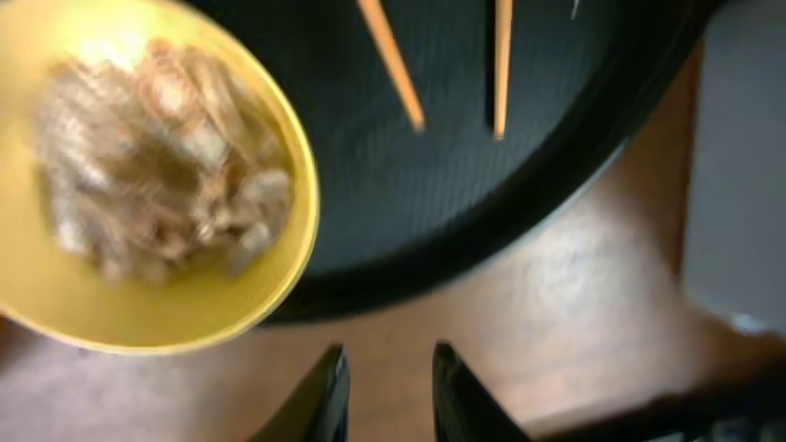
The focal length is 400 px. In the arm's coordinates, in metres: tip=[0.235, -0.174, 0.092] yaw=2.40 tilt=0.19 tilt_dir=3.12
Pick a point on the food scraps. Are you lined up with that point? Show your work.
Food scraps: at (149, 160)
Going straight down, the gripper lands at: (362, 220)
Offset right in the image: about -0.088 m
Offset up in the image: about 0.034 m
Image right, in the arm's axes = (cos(yaw), sin(yaw)) = (cos(2.40), sin(2.40)) = (-0.737, 0.675)
Image up, in the arm's axes = (-sin(yaw), cos(yaw)) = (-0.675, -0.737)
Move = offset right * image right + offset up * image up = -0.088 * (-0.737, 0.675) + 0.034 * (-0.675, -0.737) = (0.042, -0.084) m
Goal = tip + move = (0.235, -0.174) + (0.042, -0.084) = (0.277, -0.258) m
Length of the move = sqrt(0.042^2 + (-0.084)^2) = 0.094 m
Lined up (within 0.02 m)? 0.094 >= 0.02, so no
